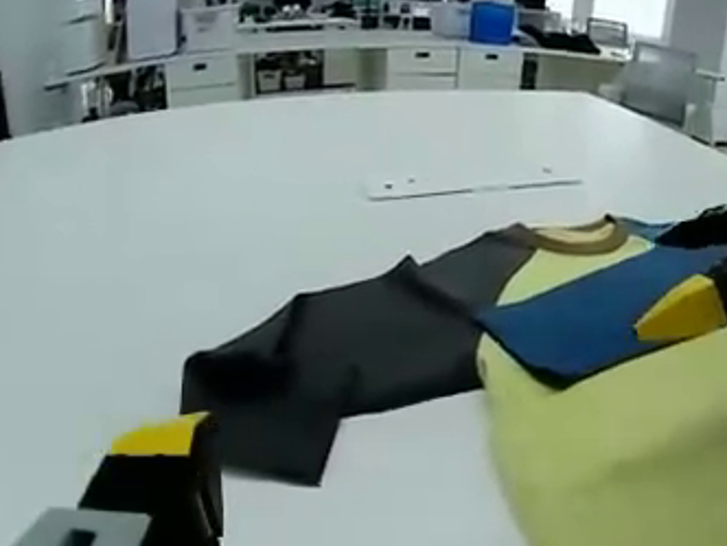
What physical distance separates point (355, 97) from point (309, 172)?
0.473 m

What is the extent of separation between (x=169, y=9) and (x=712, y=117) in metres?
4.509

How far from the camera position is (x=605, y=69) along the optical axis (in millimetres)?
2715

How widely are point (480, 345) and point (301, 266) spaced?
0.182 meters

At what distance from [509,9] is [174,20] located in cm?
189.2

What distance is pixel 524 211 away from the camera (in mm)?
499

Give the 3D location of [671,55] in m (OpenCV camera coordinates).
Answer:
(1.944, -1.420, 2.274)

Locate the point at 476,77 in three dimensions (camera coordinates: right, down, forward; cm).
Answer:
(59.5, -108.4, 235.5)

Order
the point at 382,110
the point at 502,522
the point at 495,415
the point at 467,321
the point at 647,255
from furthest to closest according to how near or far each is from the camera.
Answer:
the point at 382,110, the point at 647,255, the point at 467,321, the point at 495,415, the point at 502,522

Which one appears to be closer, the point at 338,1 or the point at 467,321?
the point at 467,321

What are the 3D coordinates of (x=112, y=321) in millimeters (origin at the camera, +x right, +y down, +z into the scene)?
(-217, 45, 352)

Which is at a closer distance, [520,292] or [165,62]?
[520,292]

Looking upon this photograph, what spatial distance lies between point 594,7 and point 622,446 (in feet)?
22.427

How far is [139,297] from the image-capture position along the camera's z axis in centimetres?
38.1

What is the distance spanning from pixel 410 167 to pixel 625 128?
0.551 meters

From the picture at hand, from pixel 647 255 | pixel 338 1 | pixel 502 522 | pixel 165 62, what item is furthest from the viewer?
pixel 338 1

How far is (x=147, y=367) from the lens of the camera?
0.309m

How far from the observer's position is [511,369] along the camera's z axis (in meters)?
0.286

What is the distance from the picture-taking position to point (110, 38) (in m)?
2.006

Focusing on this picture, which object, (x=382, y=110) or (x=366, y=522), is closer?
(x=366, y=522)

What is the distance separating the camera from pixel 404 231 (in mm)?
467

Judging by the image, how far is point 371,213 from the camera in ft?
1.650

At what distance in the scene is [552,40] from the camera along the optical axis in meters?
2.444
